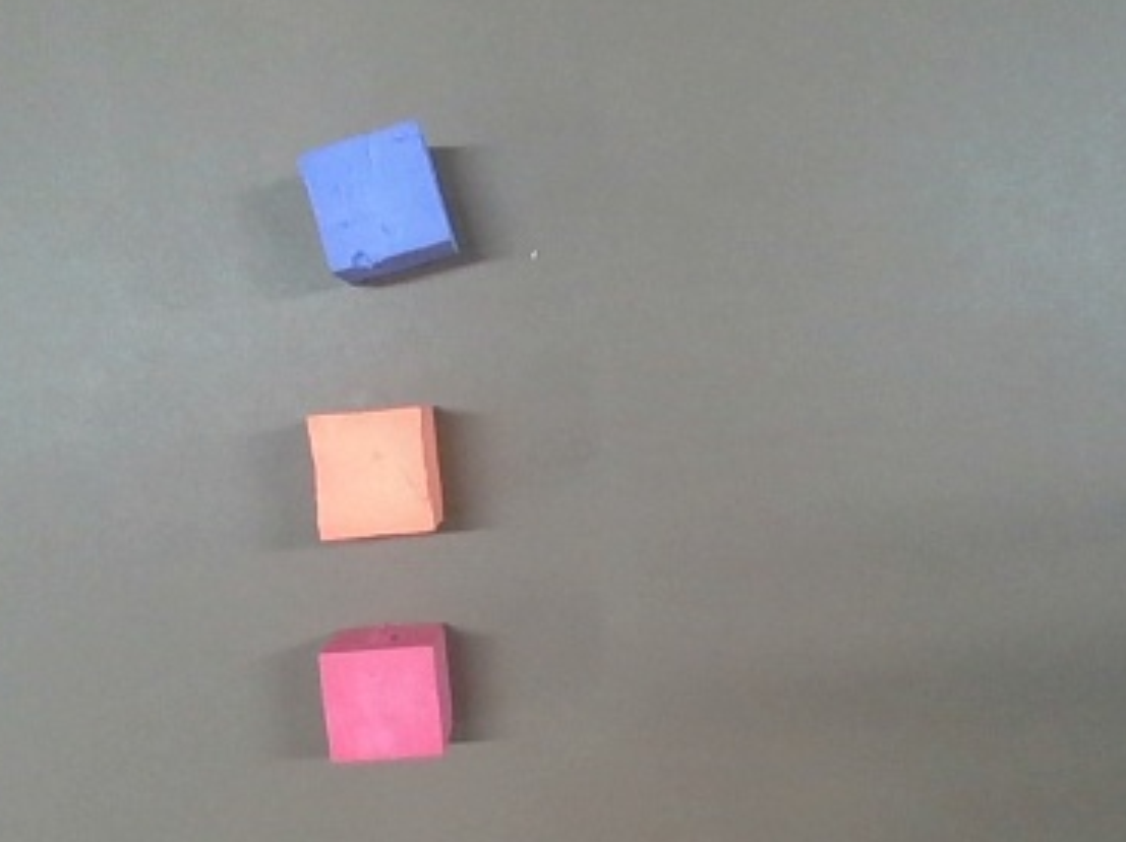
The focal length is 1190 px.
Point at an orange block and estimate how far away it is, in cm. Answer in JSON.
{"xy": [373, 459], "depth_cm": 59.1}
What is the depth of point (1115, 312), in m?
0.639
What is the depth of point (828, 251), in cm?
63.3
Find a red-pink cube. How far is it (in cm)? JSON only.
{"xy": [389, 687], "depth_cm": 61.1}
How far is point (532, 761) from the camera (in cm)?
67.7
